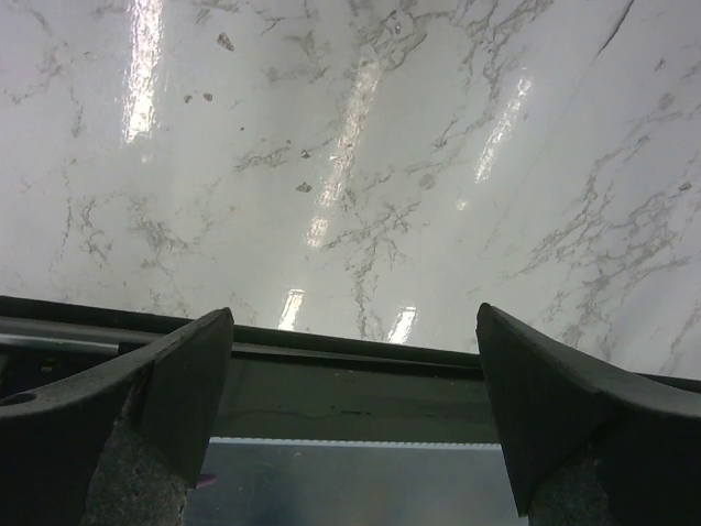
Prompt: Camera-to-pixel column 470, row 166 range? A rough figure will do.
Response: 33 centimeters

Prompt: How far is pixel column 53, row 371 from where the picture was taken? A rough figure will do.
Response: 34 centimeters

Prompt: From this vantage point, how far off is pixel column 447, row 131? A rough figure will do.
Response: 31 centimeters

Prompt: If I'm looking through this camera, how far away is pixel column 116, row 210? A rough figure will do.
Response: 30 centimeters

